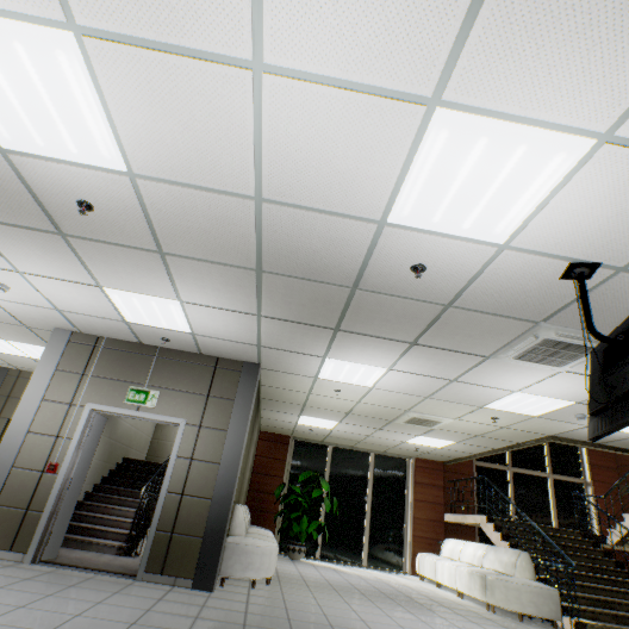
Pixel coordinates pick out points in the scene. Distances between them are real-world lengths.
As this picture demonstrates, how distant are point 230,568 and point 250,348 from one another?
3233mm

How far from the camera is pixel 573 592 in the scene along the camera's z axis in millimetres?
7035

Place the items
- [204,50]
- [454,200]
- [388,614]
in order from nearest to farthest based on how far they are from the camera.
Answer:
1. [204,50]
2. [454,200]
3. [388,614]

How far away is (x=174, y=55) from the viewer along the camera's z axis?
2.19m

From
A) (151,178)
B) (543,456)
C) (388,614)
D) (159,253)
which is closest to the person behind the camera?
(151,178)

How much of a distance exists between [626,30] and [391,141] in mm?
1136

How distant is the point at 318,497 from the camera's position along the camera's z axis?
35.7 ft

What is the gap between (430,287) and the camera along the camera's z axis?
12.4 ft

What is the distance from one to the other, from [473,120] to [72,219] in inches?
137

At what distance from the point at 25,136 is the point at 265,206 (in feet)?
5.86

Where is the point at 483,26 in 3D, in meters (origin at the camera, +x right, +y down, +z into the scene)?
(0.79, -1.34, 1.90)

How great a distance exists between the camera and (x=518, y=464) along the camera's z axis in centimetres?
1262

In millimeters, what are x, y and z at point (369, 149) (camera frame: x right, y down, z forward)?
(353, -1054, 2544)

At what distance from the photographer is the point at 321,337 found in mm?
5146

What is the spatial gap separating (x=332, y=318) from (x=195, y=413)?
2.88m

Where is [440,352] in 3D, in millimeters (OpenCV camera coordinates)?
(1643, 509, 5031)

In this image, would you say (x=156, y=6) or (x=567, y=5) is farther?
(x=156, y=6)

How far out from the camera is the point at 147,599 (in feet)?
13.1

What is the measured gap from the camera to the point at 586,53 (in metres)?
1.94

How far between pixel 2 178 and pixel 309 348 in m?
3.80

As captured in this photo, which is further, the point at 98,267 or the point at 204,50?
the point at 98,267

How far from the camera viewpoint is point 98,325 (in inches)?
232
